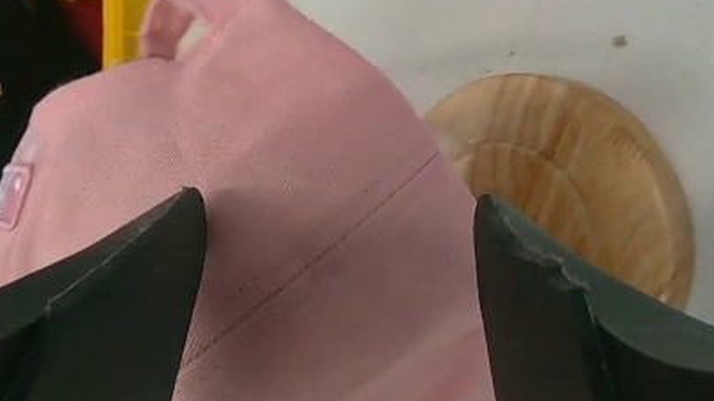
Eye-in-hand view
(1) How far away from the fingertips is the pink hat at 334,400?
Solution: roughly 51 millimeters
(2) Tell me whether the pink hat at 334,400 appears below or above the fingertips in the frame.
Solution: below
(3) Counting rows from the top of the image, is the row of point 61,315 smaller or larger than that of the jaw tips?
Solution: larger
